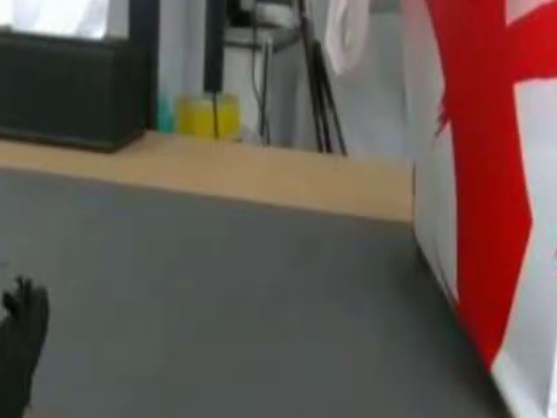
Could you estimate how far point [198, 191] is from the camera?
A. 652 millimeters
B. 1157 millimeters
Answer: A.
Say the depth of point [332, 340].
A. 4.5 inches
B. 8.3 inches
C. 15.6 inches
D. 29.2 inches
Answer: C.
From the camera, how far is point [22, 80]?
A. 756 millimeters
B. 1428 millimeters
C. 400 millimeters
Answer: A.
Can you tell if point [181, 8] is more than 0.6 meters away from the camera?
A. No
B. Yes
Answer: B.
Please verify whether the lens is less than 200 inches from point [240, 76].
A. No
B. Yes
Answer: B.
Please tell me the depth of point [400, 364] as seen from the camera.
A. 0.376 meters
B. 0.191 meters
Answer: A.
